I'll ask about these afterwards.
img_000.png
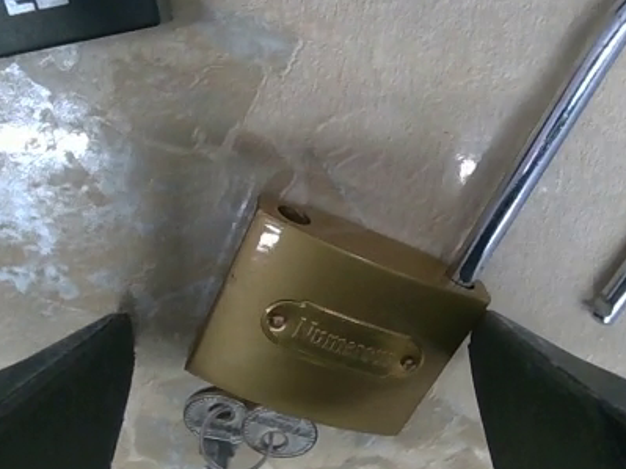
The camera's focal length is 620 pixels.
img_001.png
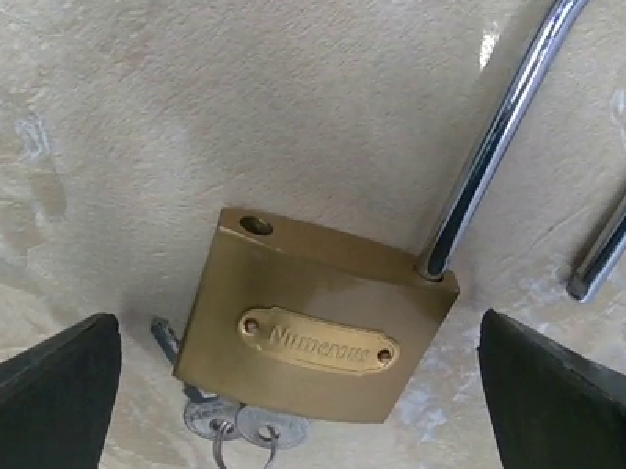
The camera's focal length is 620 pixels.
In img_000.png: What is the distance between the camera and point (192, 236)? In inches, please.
About 5.5 inches from the camera.

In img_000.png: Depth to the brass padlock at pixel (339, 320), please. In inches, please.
The camera is 5.3 inches from the brass padlock at pixel (339, 320).

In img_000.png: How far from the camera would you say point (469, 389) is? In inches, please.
Around 6.5 inches.

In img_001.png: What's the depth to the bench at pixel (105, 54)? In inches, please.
Its depth is about 4.8 inches.

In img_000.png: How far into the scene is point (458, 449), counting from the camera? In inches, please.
I'd estimate 6.9 inches.

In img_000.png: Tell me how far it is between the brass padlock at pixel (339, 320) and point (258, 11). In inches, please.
Just about 2.6 inches.

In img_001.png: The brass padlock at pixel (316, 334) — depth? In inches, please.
Its depth is about 5.5 inches.

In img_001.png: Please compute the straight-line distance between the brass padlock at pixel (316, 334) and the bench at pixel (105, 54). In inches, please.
Approximately 2.9 inches.

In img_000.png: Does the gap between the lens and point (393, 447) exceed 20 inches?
No

